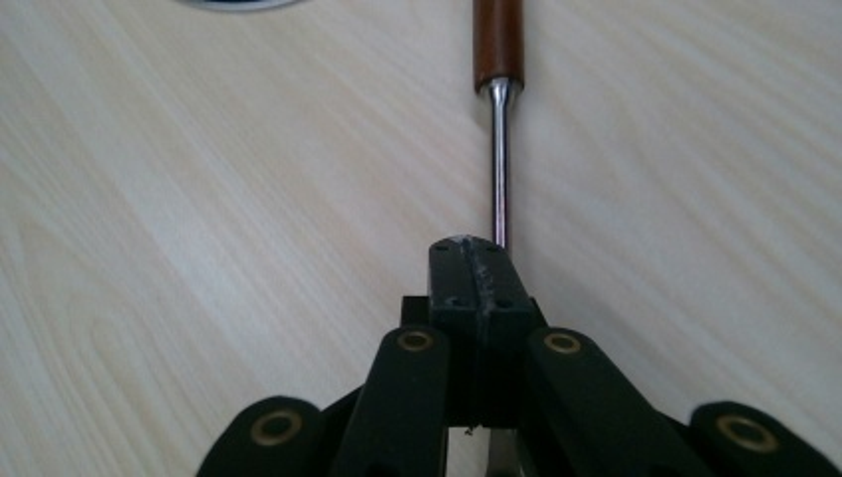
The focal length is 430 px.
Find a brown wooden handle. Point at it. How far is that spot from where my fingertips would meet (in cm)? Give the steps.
Where the fingertips would meet: pixel (454, 263), depth ≈ 11.2 cm
Brown wooden handle: pixel (493, 26), depth ≈ 14.7 cm
Ahead = object depth - fingertip depth = 14.7 - 11.2 = 3.5 cm
Right of the fingertips ≈ 1.6 cm
Down from the fingertips ≈ -7.9 cm
Distance = sqrt(ahead^2 + right^2 + down^2) = sqrt(3.5^2 + 1.6^2 + (-7.9)^2) = 8.8 cm
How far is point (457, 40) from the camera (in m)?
0.164
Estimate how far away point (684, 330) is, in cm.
13.4
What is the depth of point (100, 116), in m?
0.177
